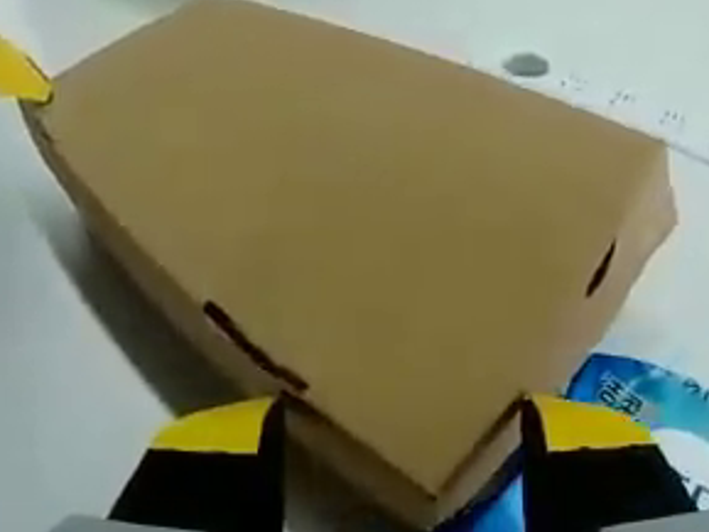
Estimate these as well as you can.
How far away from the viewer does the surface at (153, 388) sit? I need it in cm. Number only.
22.8
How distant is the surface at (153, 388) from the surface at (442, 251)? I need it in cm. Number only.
16.0
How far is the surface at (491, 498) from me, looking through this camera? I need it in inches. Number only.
5.7
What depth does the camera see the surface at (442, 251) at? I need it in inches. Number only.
5.5
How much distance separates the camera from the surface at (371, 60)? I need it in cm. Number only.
20.8
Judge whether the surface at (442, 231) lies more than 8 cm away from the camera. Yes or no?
yes
